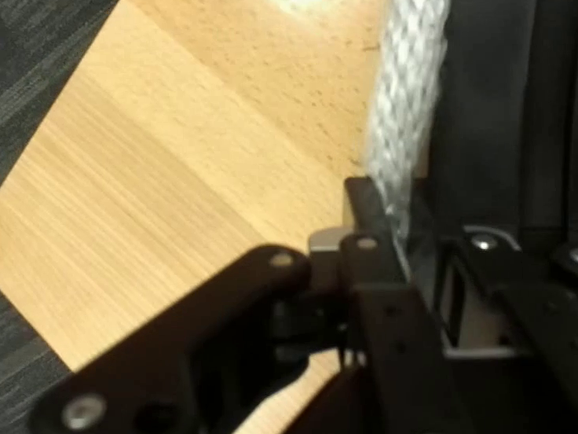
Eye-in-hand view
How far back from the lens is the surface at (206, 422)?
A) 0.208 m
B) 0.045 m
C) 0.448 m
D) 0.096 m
D
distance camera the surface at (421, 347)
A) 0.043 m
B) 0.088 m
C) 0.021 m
B
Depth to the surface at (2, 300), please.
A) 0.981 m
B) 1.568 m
B
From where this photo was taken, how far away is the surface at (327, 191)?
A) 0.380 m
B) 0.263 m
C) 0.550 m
B
